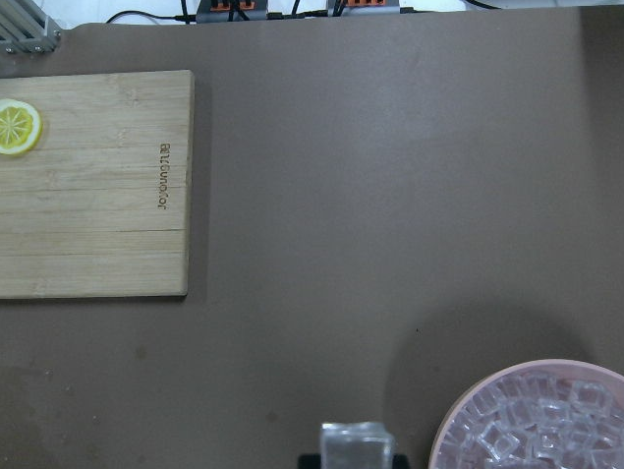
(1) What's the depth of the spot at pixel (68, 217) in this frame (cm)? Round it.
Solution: 46cm.
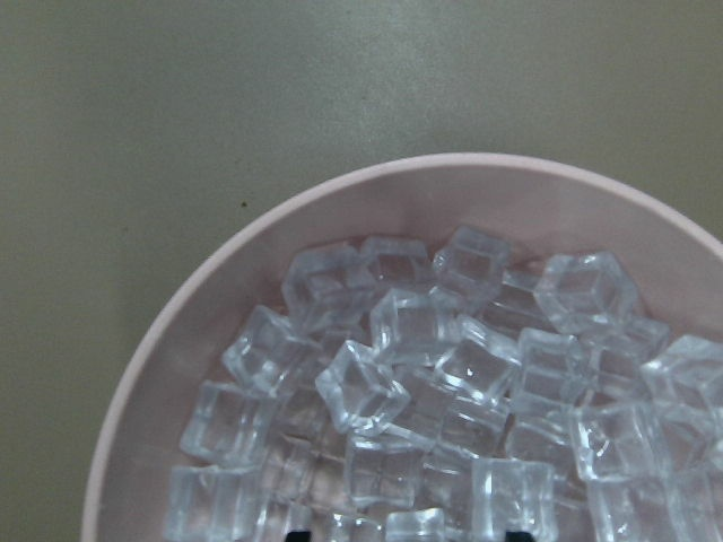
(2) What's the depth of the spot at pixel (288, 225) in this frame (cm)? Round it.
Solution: 17cm.
